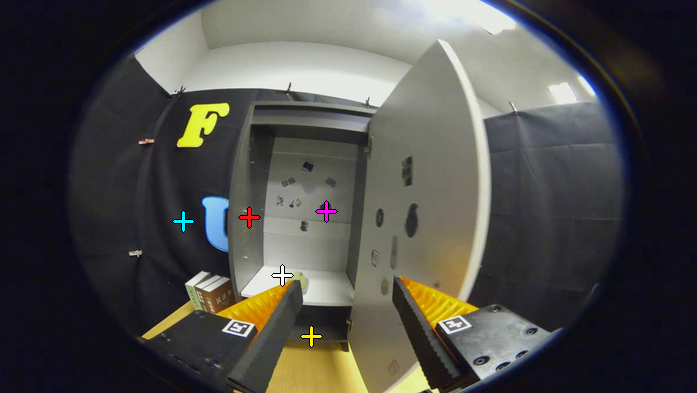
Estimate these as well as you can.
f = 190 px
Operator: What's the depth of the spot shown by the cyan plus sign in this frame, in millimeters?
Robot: 672
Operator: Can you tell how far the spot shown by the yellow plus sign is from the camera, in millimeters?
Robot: 455
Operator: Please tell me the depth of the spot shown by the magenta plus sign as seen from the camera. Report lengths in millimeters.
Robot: 727
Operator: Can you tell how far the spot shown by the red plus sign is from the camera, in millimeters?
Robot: 531
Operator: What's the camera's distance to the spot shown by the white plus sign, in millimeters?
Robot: 595
